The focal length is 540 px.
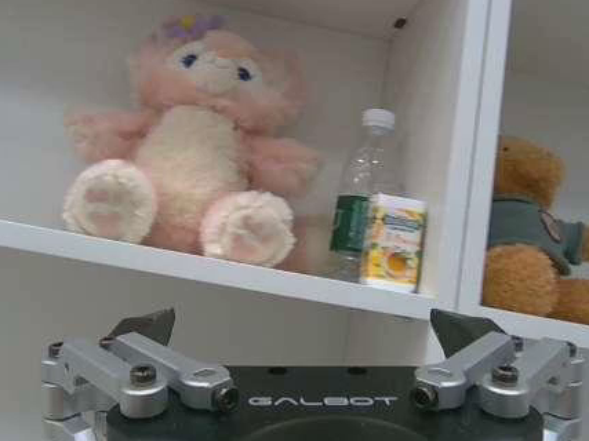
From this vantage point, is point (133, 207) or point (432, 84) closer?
point (133, 207)

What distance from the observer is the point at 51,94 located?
2.041 ft

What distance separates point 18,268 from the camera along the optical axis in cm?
59.7

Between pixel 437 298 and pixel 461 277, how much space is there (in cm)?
2.6

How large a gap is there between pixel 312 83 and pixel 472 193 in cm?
30.4

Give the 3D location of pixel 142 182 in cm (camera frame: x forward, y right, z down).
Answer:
(41.3, -11.7, -2.9)

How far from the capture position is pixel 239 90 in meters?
0.54

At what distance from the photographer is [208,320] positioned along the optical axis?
2.047 ft

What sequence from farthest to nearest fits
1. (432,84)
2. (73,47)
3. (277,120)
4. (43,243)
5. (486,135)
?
(73,47) > (277,120) > (432,84) > (486,135) > (43,243)

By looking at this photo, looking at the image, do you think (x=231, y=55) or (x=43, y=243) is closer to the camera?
(x=43, y=243)

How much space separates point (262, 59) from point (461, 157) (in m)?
0.25

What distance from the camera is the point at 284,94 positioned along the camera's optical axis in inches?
22.90

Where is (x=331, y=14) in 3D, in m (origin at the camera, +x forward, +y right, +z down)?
(0.650, 0.046, -0.252)

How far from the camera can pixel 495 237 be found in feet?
1.83

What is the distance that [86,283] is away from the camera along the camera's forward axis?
60.7 cm

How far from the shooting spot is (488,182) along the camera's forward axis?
0.44 meters

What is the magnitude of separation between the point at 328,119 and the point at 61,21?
34.7 centimetres

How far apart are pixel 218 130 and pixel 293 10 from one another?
22.5cm

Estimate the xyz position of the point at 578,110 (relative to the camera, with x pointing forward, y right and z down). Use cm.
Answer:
(72.9, 38.3, -14.8)

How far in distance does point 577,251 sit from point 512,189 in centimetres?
9.8

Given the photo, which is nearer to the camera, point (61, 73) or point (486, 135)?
point (486, 135)

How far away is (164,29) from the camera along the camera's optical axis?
0.58m

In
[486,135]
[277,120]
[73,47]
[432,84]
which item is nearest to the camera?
[486,135]
